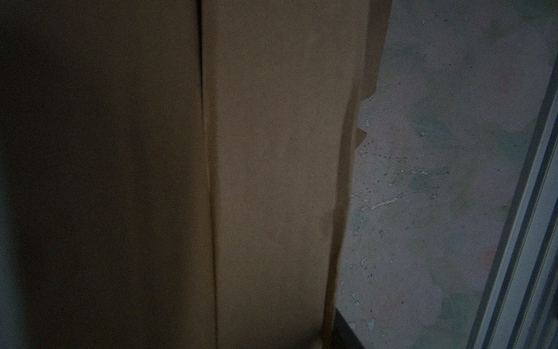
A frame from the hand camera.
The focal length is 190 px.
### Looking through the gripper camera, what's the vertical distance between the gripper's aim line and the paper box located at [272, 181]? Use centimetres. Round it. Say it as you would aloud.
Up by six centimetres

